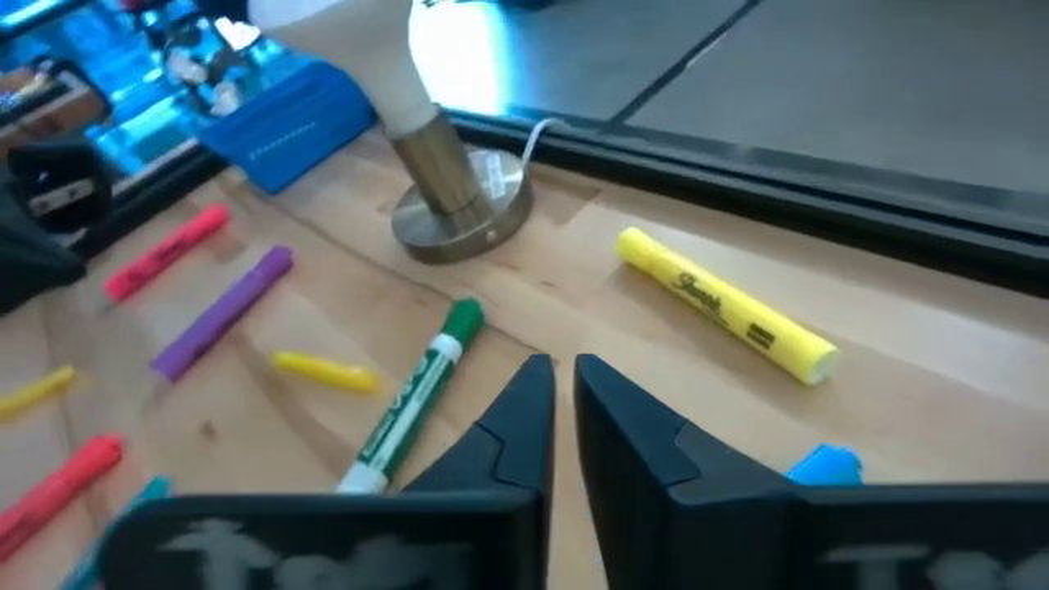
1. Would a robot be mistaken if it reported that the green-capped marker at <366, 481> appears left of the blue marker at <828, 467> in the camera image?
no
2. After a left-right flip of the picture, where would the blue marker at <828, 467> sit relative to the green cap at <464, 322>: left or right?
left
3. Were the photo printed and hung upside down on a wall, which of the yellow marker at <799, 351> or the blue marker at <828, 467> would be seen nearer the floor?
the yellow marker
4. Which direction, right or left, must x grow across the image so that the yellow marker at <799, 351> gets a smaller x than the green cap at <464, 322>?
left
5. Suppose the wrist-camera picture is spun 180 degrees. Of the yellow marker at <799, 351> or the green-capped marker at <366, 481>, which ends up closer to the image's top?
the green-capped marker
